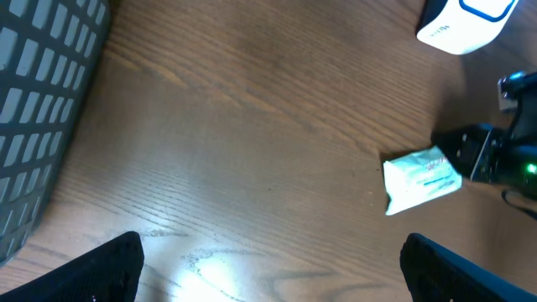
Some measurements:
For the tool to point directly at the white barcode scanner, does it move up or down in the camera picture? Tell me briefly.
Up, in the image.

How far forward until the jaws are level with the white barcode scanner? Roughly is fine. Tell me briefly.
32 centimetres or so.

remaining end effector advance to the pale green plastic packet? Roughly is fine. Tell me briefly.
Estimated 28 centimetres.

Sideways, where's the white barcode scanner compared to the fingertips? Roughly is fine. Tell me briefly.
25 centimetres right, approximately.

